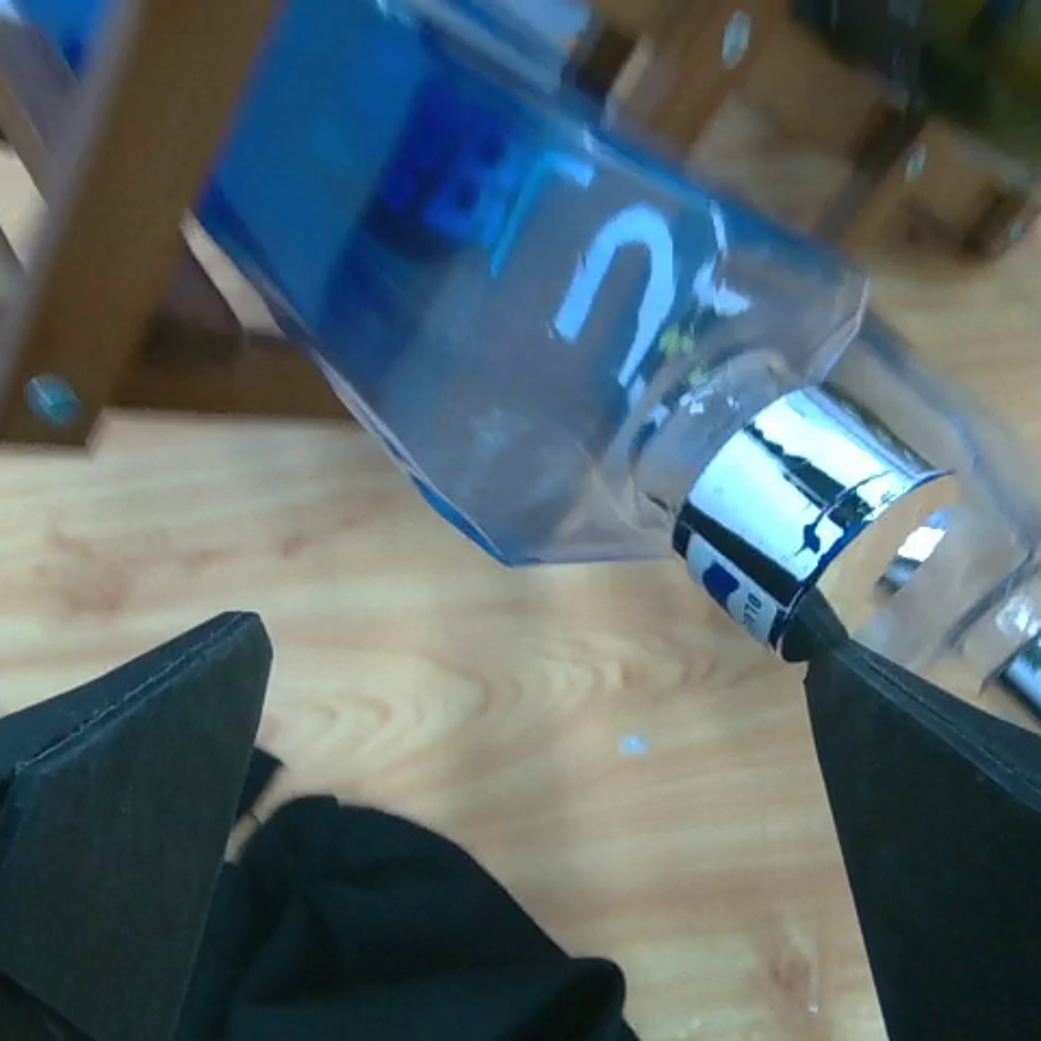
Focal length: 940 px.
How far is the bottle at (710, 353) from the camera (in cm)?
15.3
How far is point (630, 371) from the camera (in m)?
0.141
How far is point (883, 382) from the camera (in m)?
0.208
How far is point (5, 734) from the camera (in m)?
0.095
